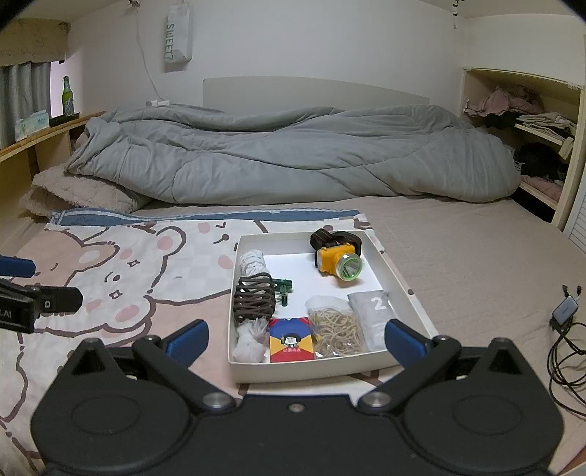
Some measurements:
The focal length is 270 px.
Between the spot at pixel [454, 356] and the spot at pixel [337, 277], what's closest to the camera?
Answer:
spot at pixel [454, 356]
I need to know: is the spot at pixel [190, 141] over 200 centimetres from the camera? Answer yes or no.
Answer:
no
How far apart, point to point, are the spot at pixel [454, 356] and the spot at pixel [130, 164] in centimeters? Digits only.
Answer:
90.5
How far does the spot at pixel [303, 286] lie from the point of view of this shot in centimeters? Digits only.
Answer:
50.4
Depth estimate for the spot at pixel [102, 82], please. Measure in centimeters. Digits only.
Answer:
91.9
